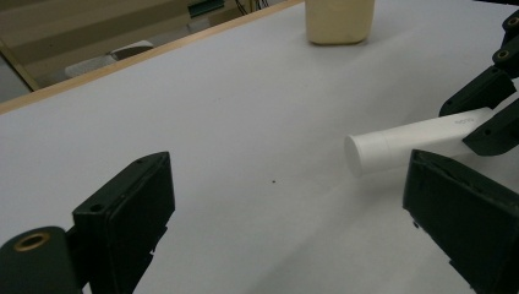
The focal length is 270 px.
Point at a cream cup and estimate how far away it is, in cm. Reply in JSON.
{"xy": [339, 20], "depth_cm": 32.2}
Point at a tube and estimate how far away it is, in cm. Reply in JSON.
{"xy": [418, 140], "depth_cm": 15.6}
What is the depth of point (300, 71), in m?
0.31
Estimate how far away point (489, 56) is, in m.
0.29
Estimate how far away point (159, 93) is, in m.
0.32
